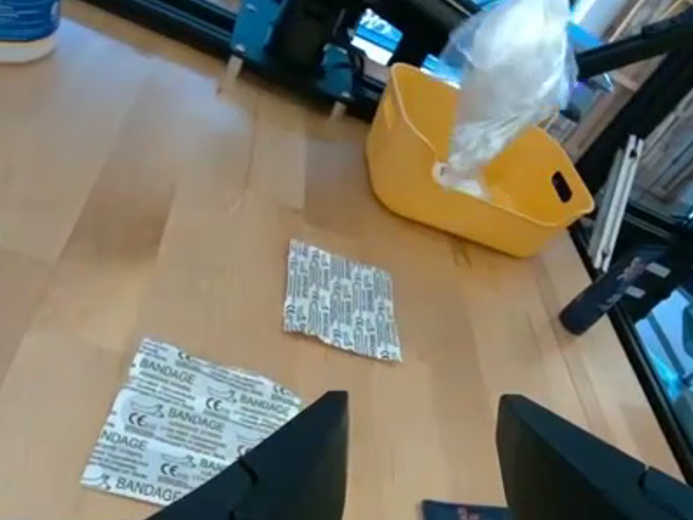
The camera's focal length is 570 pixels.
Measured sideways from the fingers, the position of the silvery bandage packet located at (x=339, y=309) is 3.2 cm left.
Moving straight along its axis, the tool tip reaches the level of the silvery bandage packet located at (x=339, y=309) after 26.7 cm.
